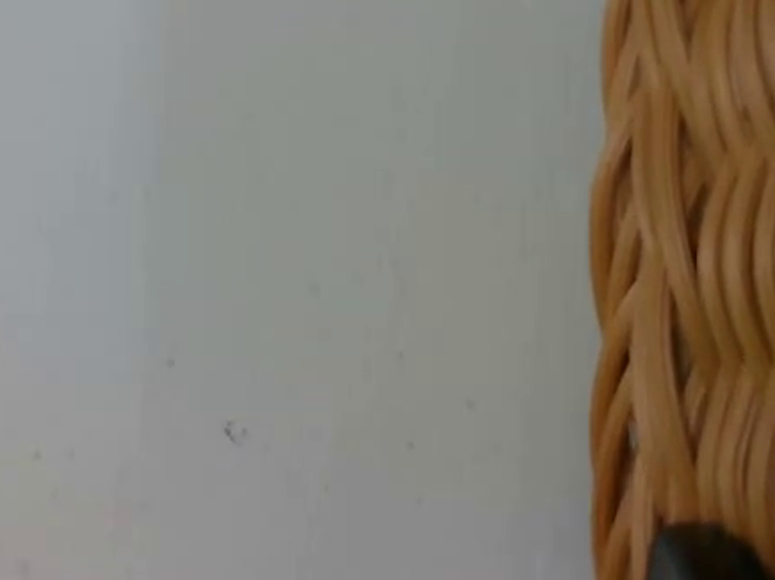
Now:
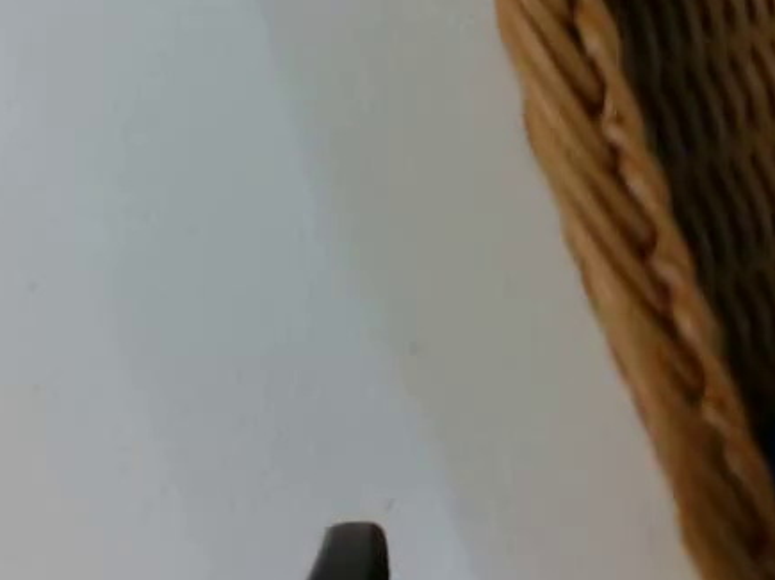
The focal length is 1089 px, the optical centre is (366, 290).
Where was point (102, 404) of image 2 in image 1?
out of view
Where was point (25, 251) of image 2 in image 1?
out of view
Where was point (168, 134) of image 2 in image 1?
out of view
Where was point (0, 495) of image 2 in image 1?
out of view
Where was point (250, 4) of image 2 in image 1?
out of view
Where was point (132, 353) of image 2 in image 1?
out of view
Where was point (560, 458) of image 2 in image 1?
out of view
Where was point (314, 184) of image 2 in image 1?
[122, 144]
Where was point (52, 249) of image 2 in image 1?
out of view
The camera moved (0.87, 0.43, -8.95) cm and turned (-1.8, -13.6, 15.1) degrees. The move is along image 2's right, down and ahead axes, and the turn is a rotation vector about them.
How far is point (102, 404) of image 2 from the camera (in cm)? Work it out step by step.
Same point in image 1: out of view, so can't triangulate
Depth by eye ≈ 21.8 cm
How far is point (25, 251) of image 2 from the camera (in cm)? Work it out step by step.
Same point in image 1: out of view, so can't triangulate
Depth by eye ≈ 21.6 cm
